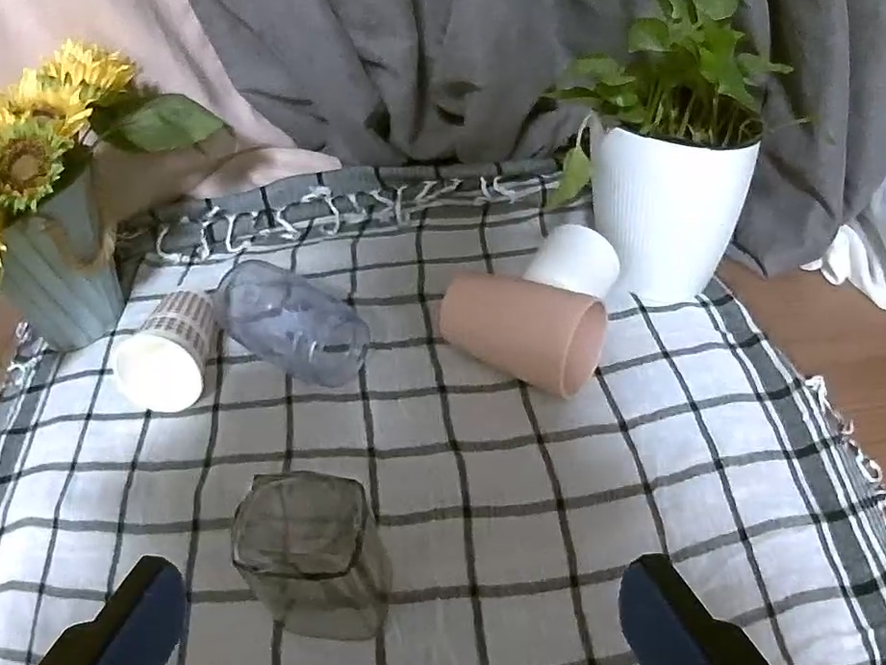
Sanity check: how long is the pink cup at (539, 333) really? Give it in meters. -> 0.119 m
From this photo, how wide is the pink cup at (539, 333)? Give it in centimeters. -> 6.4 cm
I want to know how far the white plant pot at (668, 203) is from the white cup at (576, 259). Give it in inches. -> 3.3 in
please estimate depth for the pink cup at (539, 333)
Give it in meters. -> 0.372 m
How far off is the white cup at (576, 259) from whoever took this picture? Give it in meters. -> 0.423 m
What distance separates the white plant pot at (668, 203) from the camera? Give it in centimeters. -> 38.7 cm
